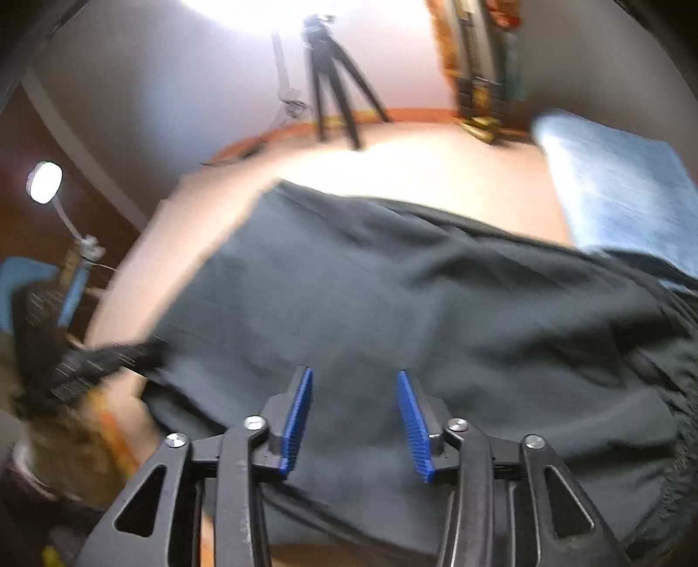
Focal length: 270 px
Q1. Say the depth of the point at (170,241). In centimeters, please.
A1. Close to 37.7cm.

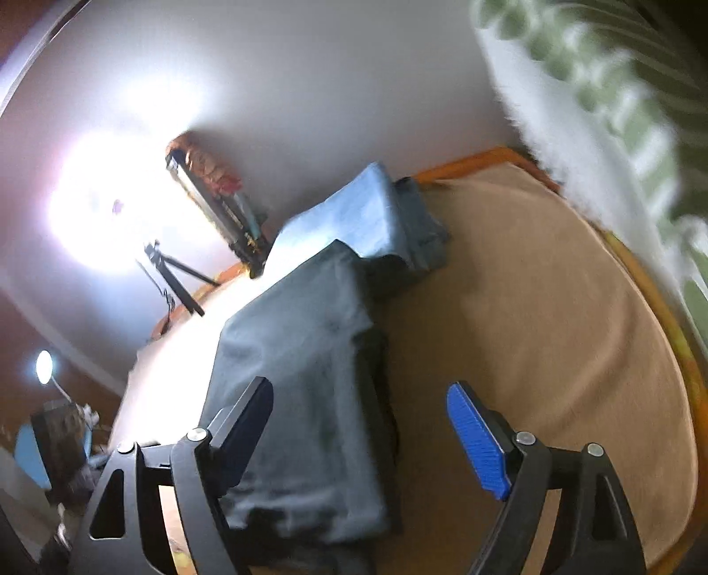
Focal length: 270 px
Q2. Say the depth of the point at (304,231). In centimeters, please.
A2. Close to 40.8cm.

